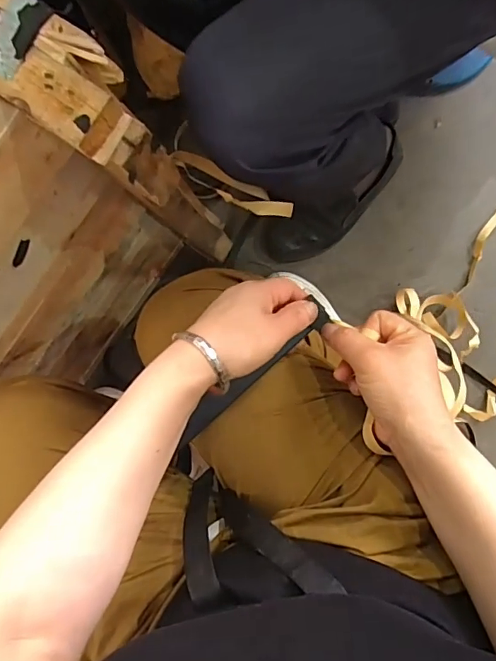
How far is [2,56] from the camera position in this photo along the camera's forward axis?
33.0 centimetres

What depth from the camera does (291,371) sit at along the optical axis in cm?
39.4

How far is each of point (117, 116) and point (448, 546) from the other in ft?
1.255

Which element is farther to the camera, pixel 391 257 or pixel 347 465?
pixel 391 257

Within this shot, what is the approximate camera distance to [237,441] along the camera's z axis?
1.270 ft

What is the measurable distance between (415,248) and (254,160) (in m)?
0.500

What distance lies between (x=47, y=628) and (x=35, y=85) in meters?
0.345

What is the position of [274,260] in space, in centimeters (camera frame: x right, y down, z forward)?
(4.6, -12.1, 80.8)

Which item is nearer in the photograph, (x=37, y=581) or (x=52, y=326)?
(x=37, y=581)

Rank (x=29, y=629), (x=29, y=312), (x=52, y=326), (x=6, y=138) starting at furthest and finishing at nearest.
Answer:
(x=52, y=326) → (x=29, y=312) → (x=6, y=138) → (x=29, y=629)

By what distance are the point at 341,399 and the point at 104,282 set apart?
472 millimetres

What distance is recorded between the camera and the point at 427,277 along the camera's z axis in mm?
782

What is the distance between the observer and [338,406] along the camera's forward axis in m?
0.386

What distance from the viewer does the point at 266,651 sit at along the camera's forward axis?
0.637 feet

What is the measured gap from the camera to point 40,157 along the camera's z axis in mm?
402

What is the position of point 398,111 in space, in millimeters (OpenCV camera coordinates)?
(253, -368, 783)

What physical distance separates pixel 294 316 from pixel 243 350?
53 millimetres

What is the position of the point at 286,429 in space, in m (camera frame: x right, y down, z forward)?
(0.031, 0.080, 0.379)

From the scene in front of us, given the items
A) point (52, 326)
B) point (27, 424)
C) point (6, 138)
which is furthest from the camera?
point (52, 326)

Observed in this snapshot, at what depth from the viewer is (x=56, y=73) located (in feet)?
1.076

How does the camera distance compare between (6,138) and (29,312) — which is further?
(29,312)

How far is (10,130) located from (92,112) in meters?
0.087

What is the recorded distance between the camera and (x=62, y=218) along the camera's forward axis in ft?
1.714
